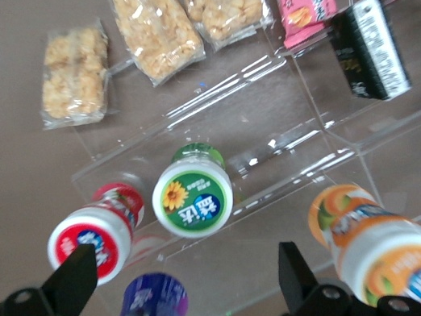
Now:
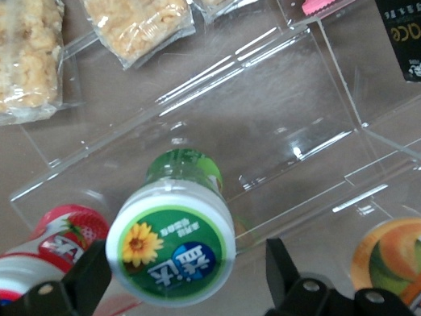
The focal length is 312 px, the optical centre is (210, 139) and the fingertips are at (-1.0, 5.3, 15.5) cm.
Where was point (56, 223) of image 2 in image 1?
[108, 193]
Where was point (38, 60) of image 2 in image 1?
[92, 79]
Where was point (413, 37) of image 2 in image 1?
[351, 68]
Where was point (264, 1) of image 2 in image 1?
[258, 36]
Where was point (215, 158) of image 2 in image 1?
[220, 150]
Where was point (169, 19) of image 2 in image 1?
[188, 51]
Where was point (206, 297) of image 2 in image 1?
[214, 230]
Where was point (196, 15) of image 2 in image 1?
[206, 46]
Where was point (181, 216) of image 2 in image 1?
[199, 177]
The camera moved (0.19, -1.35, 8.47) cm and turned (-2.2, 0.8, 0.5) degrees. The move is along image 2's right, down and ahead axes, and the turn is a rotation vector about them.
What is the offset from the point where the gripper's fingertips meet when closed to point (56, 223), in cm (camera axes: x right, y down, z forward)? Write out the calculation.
Same point in image 1: (108, 193)
Lens distortion: small
Without the rotation = (108, 193) rotated by (2.2, -0.8, -0.5) degrees = (104, 182)
Parallax in x = 104 - 56 = 48 px
Pixels from centre = 104 - 210 = -106 px
Depth = (focal length * move right - pixels from centre * move ahead) / parallax = (312 * 0.19 - (-106) * 8.47) / 48 = (59.28 - (-897.82)) / 48 = 957.1 / 48 = 19.9 cm
Right of the camera ~ -9.9 cm
Down from the camera ~ 5.5 cm
Offset = (right, down, depth) - fingertips = (-9.9, 5.5, 19.9) - (-1.0, 5.3, 15.5) = (-8.9, 0.2, 4.4) cm
Between the fingers? no
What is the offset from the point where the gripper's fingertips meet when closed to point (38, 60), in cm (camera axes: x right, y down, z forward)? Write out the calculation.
Same point in image 1: (92, 79)
Lens distortion: small
Without the rotation = (92, 79) rotated by (2.2, -0.8, -0.5) degrees = (85, 67)
Parallax in x = 85 - 38 = 47 px
Pixels from centre = 85 - 210 = -125 px
Depth = (focal length * move right - pixels from centre * move ahead) / parallax = (312 * 0.19 - (-125) * 8.47) / 47 = (59.28 - (-1058.75)) / 47 = 1118.03 / 47 = 23.8 cm
Right of the camera ~ -13.3 cm
Down from the camera ~ -6.1 cm
Offset = (right, down, depth) - fingertips = (-13.3, -6.1, 23.8) - (-1.0, 5.3, 15.5) = (-12.3, -11.4, 8.3) cm
Between the fingers? no
